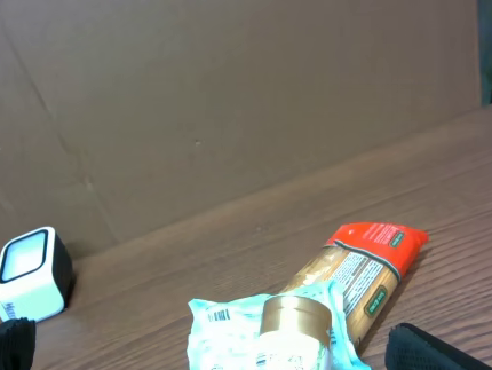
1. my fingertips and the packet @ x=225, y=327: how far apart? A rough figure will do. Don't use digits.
twenty centimetres
